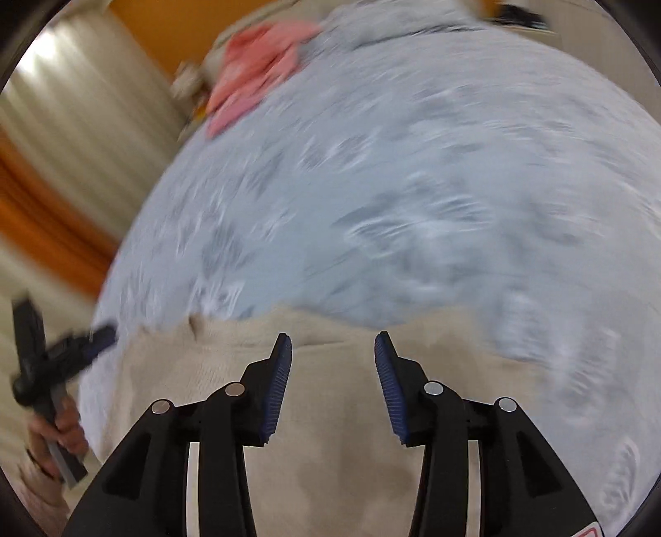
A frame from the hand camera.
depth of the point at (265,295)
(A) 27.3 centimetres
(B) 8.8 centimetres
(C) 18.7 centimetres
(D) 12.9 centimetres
(A) 27.3 centimetres
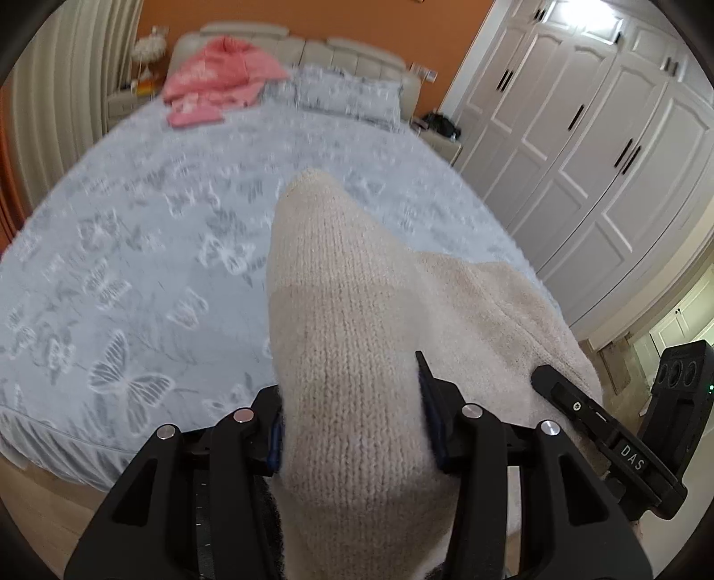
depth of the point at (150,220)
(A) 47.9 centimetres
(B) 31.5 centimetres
(A) 47.9 centimetres
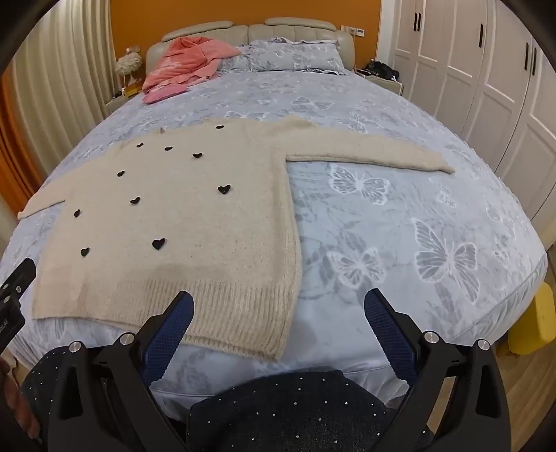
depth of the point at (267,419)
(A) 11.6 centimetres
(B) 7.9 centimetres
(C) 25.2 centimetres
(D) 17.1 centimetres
(A) 11.6 centimetres
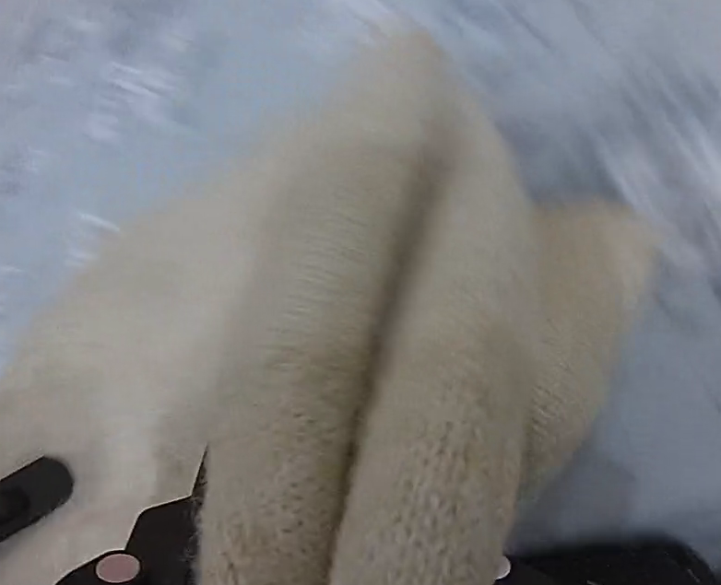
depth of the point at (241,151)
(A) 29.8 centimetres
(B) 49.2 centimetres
(A) 29.8 centimetres
